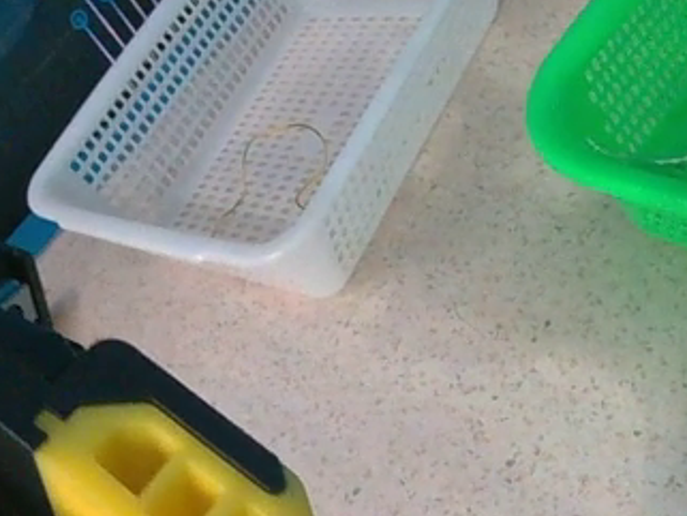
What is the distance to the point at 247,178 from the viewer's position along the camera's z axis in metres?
0.657

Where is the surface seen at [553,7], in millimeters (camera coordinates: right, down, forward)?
(151, -183, 635)

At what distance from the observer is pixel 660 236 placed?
1.576ft

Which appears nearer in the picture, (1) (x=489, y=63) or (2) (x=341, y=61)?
(1) (x=489, y=63)

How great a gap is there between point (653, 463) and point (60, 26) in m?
0.610

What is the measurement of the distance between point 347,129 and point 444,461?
279 mm

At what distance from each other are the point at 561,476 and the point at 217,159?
0.381 metres

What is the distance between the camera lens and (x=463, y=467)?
45.4 cm

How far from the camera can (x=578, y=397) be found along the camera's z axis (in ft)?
1.483

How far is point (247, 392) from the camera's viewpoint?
54.0 centimetres

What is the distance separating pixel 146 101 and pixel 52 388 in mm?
559

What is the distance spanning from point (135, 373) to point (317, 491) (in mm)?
362

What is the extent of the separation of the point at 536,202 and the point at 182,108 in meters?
0.303

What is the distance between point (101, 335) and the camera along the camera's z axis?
62.8cm

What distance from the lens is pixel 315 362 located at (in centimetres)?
53.2

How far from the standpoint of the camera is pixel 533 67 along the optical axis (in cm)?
60.7

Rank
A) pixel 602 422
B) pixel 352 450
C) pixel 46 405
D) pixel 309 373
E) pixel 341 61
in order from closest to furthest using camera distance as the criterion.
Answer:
pixel 46 405, pixel 602 422, pixel 352 450, pixel 309 373, pixel 341 61

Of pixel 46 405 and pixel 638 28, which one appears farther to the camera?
pixel 638 28

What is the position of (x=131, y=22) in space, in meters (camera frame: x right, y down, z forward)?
(-0.207, -0.230, 0.799)

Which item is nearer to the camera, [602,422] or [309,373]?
[602,422]

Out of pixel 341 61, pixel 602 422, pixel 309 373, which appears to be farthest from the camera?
pixel 341 61

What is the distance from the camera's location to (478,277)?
522 millimetres

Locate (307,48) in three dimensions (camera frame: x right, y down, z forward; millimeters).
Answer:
(-33, -180, 724)
